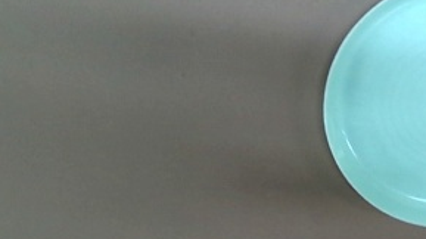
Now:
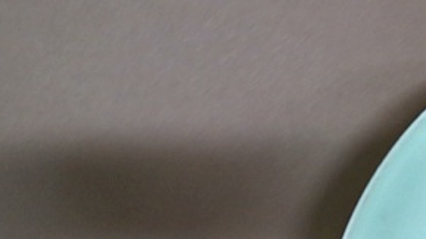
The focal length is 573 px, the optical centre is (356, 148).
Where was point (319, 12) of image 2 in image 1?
out of view
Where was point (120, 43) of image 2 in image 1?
out of view
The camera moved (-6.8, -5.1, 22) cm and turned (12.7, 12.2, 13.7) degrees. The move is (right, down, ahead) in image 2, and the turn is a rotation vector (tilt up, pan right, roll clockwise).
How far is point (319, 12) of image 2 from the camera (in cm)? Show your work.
Same point in image 1: out of view, so can't triangulate
Estimated depth ≈ 18.2 cm
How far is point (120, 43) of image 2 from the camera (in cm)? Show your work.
Same point in image 1: out of view, so can't triangulate
Estimated depth ≈ 16.6 cm
